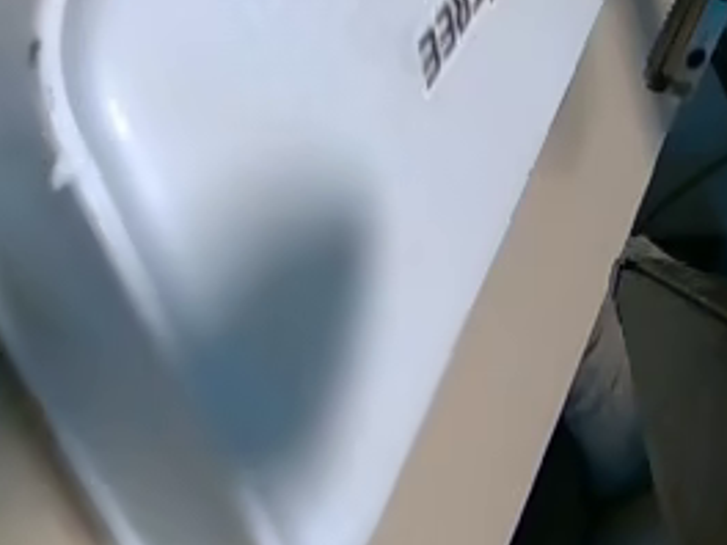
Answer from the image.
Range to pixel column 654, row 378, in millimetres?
118mm.
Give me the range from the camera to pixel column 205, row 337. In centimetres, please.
11.3cm.
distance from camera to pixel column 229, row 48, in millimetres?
117mm.
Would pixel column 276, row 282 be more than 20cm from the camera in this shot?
Nope.
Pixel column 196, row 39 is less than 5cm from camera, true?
Nope.
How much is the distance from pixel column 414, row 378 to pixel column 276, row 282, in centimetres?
4.0cm.
